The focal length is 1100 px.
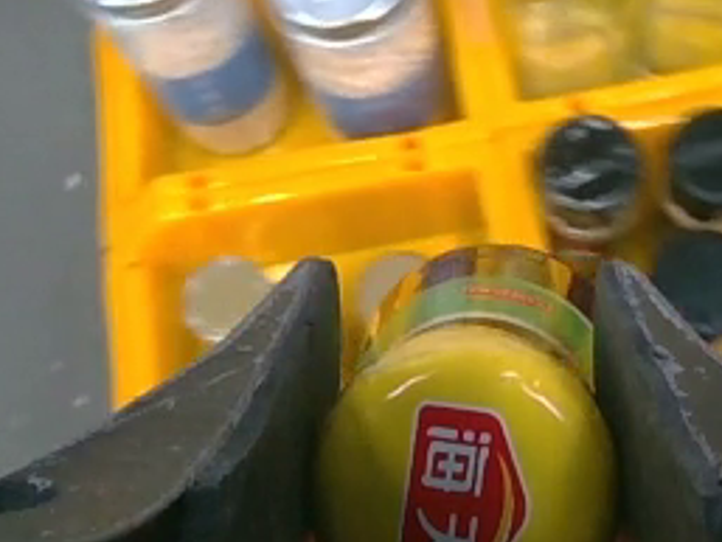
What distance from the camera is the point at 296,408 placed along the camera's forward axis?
0.101 m

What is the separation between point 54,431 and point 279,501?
44.4cm

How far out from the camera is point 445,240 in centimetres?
51.1

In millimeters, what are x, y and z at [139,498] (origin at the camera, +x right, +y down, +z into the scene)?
(-14, 15, 78)

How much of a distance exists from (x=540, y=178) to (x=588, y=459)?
11.80 inches

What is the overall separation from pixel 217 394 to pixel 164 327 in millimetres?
400

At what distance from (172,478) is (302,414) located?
0.024 metres

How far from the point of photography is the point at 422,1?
413mm

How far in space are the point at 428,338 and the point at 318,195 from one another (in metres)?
0.339

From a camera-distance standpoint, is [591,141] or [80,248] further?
[80,248]

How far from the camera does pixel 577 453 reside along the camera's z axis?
11.4 cm

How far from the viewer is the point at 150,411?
98 mm

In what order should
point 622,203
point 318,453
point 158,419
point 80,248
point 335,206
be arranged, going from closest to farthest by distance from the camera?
point 158,419 < point 318,453 < point 622,203 < point 335,206 < point 80,248

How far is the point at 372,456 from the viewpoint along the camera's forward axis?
0.379ft

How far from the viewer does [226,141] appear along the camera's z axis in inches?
20.64

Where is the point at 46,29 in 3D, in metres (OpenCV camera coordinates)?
(-0.162, -0.126, 0.582)

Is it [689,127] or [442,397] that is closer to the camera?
[442,397]

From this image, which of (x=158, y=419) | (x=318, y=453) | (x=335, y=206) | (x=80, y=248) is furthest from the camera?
(x=80, y=248)

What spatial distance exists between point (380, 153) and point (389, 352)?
0.335 metres

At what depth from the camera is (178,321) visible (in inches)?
19.96

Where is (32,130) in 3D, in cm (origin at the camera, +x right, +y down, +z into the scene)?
(-16.2, -7.1, 56.7)

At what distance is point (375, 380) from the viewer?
0.382 feet

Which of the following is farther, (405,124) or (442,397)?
(405,124)
